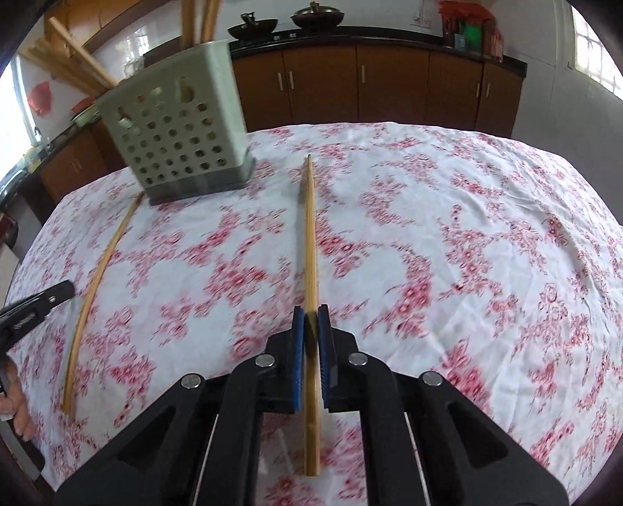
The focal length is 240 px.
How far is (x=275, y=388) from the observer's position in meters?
0.066

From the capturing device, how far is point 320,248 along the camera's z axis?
0.167 m

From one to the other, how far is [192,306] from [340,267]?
0.337 feet

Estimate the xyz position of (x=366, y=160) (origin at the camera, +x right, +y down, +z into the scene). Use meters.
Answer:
(0.060, -0.099, 0.240)

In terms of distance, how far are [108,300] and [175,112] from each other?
17.4 centimetres

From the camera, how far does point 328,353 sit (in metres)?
0.080

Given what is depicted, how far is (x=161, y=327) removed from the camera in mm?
136

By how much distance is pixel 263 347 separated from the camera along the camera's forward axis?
12.5 cm

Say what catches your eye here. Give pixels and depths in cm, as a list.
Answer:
- perforated grey utensil holder (176,132): 17.3 cm

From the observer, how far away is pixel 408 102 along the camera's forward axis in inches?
44.24

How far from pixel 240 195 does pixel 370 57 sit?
1273mm

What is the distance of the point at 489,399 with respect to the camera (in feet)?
0.282

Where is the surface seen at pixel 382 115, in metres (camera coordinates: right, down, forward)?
(0.422, -0.811, 1.208)

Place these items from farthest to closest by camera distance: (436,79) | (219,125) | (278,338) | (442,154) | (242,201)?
1. (436,79)
2. (442,154)
3. (242,201)
4. (219,125)
5. (278,338)

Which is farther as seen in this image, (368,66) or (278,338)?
(368,66)

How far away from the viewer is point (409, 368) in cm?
10.9

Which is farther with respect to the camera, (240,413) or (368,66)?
(368,66)

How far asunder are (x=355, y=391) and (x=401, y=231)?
133mm
